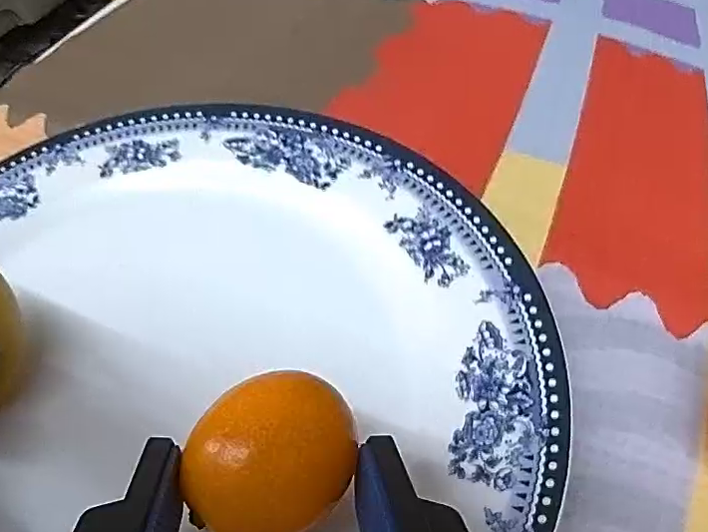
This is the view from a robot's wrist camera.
If someone dragged the orange near 267,459 to the blue-patterned white plate near 184,253, would that drag bring the object closer to the camera or farther from it?

farther

Answer down or up: on screen, which way is the orange near 267,459 from the blue-patterned white plate near 184,253?

down

In this wrist photo, which way must the blue-patterned white plate near 184,253 be shifted sideways to sit at the horizontal centre?

right

At a 0.07 metres opening, is the orange near 267,459 too wide for the gripper fingers? (yes/no)

no

